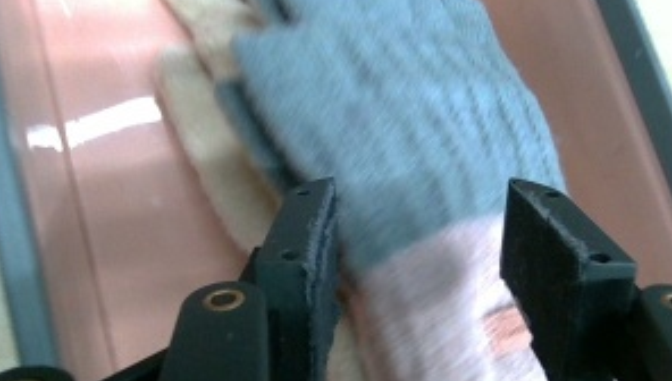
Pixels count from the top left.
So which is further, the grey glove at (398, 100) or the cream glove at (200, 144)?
The cream glove
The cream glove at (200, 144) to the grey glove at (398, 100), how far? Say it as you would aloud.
Three inches
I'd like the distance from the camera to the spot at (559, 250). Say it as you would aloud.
Three inches
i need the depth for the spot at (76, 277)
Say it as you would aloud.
Six inches
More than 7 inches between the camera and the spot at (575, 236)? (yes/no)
No
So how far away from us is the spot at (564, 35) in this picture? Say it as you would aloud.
Eight inches
